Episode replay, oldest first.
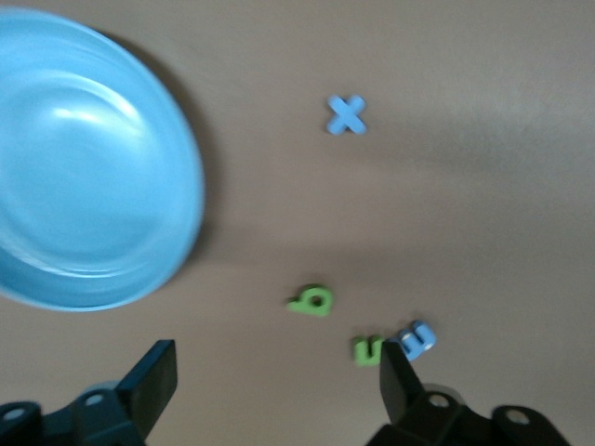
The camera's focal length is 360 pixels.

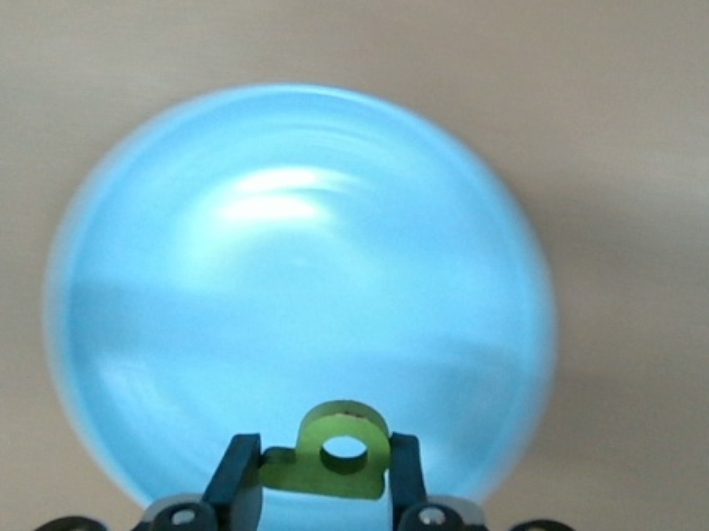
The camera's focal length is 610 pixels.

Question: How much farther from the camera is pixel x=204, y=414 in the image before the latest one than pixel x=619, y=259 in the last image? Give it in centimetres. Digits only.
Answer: 7.1

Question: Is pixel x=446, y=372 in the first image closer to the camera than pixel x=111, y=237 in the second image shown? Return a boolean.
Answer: false

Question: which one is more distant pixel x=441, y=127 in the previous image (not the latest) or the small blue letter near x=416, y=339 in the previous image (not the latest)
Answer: small blue letter near x=416, y=339 in the previous image (not the latest)

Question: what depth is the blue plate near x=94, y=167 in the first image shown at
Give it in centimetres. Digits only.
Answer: 25.4

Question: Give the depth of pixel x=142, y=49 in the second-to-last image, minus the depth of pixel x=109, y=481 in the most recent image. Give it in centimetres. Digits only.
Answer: -5.1

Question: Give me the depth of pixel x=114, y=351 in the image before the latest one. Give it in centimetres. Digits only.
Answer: 30.6

